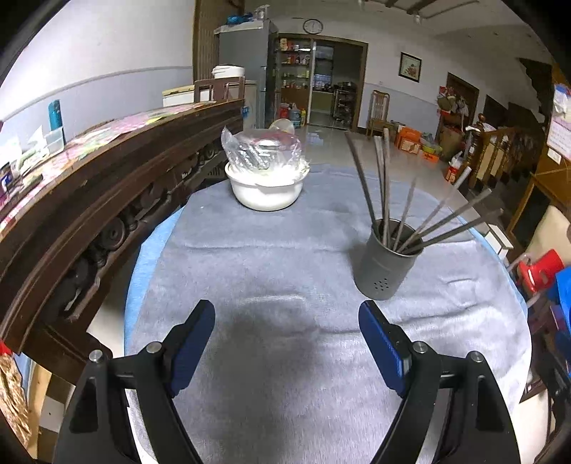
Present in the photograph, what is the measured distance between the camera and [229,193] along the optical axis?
52.2 cm

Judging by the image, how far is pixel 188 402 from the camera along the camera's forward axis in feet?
0.613

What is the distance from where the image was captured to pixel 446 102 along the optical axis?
298.5 cm

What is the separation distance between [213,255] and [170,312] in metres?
0.127

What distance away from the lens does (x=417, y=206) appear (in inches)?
21.67

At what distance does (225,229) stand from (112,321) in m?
0.278

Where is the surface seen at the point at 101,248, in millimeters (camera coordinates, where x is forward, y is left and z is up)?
(284, 319, -6)

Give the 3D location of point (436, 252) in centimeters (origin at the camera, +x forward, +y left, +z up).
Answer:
(40.4, -33.7, -1.6)

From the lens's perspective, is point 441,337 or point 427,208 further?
point 427,208

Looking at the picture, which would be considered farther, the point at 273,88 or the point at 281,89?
the point at 281,89

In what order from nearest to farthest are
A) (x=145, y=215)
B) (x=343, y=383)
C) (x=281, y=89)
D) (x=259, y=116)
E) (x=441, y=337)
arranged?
(x=343, y=383) → (x=441, y=337) → (x=145, y=215) → (x=259, y=116) → (x=281, y=89)

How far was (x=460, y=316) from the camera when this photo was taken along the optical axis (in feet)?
0.924

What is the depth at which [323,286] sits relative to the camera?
0.332 meters

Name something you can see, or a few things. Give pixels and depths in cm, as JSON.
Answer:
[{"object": "grey cloth", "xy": [271, 257], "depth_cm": 37.1}, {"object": "white bowl", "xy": [264, 191], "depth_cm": 41.5}]

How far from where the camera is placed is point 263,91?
7.234ft

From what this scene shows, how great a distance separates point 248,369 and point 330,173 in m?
0.588

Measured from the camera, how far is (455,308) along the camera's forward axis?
0.974 ft

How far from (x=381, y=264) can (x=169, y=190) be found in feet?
1.526
